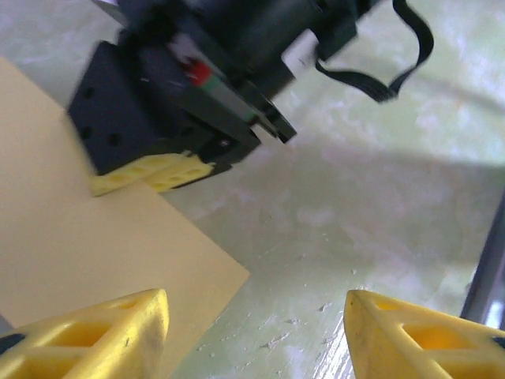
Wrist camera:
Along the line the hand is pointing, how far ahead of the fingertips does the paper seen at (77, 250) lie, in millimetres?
about 55 mm
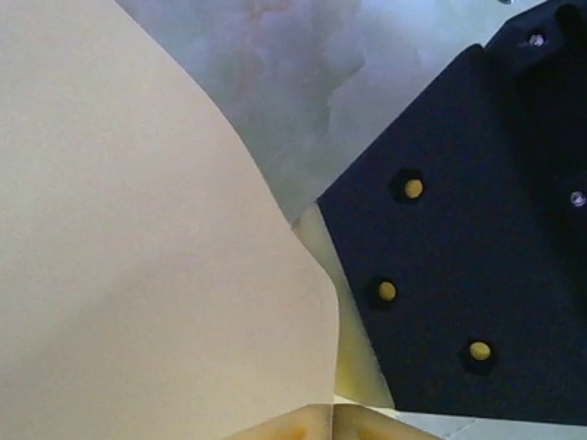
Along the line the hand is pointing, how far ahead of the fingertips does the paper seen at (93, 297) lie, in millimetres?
about 33 mm
